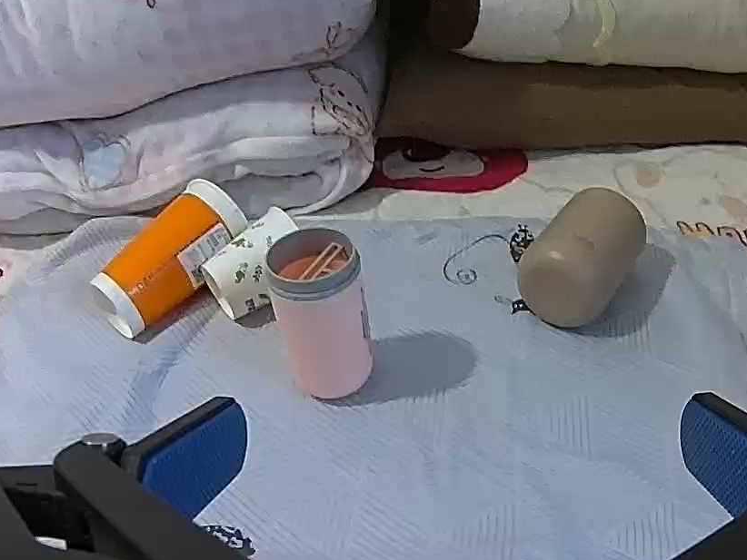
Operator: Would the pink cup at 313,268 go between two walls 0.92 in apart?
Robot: no
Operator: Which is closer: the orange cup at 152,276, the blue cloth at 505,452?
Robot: I'd say the blue cloth.
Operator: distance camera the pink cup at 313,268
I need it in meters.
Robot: I'd estimate 0.425 m.
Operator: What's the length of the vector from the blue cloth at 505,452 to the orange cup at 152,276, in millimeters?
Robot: The distance is about 310 mm.
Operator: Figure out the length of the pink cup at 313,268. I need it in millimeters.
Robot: Best guess, 120 mm.
